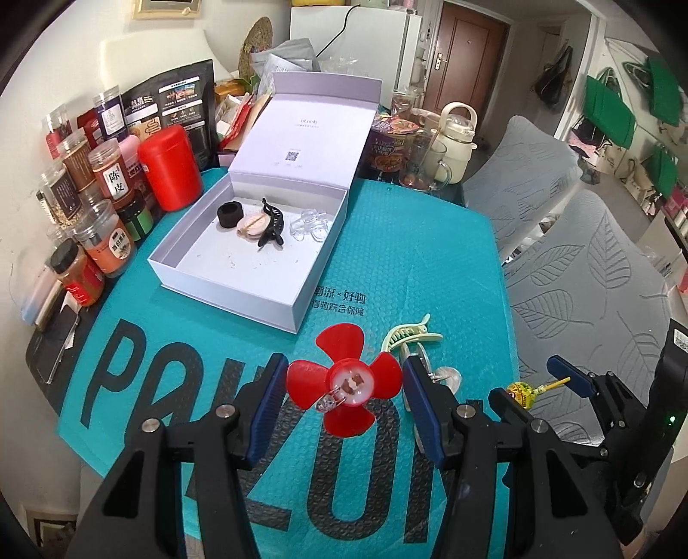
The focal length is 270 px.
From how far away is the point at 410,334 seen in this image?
302 millimetres

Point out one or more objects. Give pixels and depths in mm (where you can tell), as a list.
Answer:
- teal mat (387, 257): 384 mm
- red canister (171, 168): 356 mm
- glass mug (425, 165)

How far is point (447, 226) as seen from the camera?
42.8cm

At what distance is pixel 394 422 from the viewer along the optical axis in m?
0.253

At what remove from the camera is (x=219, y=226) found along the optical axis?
39.5 cm

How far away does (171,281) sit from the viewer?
0.301 m

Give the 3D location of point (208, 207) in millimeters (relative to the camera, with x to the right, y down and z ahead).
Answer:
(-221, -137, 380)

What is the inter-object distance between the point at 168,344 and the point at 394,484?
309mm

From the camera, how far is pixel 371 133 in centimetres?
47.7

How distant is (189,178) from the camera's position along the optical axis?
40.1 cm

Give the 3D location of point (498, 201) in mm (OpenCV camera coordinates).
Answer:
(468, -269, 660)

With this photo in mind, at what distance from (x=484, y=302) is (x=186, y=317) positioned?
416 mm

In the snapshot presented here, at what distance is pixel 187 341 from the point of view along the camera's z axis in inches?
11.11

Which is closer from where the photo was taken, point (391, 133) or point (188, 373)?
point (188, 373)

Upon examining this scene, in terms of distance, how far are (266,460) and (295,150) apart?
1.467 ft

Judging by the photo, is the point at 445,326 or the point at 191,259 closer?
the point at 445,326

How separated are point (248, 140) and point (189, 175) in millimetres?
129

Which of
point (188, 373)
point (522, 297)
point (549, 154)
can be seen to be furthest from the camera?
point (549, 154)
